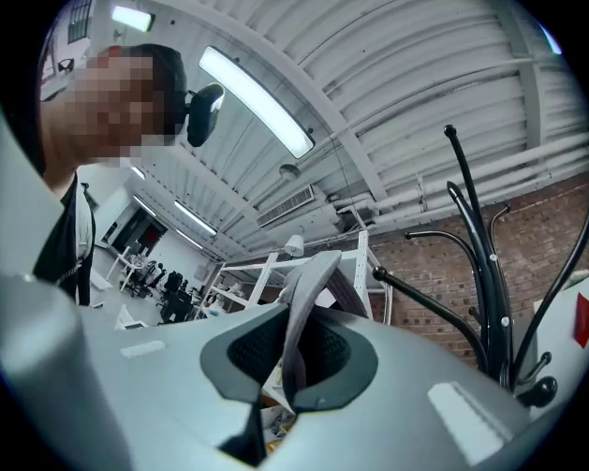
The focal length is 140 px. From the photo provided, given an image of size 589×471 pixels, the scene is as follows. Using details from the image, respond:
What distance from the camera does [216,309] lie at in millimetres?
2105

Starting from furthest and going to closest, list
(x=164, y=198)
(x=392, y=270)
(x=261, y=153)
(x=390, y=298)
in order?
(x=164, y=198) > (x=261, y=153) > (x=392, y=270) > (x=390, y=298)

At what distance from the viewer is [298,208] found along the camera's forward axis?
1.771m

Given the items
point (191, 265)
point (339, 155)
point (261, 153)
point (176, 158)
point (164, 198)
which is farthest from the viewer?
point (191, 265)

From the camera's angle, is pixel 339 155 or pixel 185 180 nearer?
pixel 339 155

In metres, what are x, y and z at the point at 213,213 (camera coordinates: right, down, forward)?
(-1.976, -0.551, 3.170)

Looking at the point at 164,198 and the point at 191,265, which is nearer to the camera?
the point at 164,198

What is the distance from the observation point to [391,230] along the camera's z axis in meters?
1.392

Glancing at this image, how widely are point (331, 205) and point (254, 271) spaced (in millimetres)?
1275

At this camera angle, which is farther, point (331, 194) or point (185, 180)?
point (185, 180)

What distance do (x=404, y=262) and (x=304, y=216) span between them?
1201 millimetres

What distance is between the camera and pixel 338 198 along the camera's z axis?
172.4cm

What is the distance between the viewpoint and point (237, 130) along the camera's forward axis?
1.374m

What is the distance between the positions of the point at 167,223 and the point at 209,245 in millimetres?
1775

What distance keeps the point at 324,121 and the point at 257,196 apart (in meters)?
1.463

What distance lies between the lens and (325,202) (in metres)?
1.631

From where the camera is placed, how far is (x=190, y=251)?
15.579ft

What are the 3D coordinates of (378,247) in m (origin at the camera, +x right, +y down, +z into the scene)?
(0.914, 0.133, 1.400)

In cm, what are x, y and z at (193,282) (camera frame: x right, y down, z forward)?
(-393.8, 183.3, 467.6)

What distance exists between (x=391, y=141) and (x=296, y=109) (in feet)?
3.063

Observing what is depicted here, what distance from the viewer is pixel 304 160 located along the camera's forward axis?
1482 millimetres

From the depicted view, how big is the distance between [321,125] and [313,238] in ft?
4.641

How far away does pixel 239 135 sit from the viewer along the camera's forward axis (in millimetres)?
1422
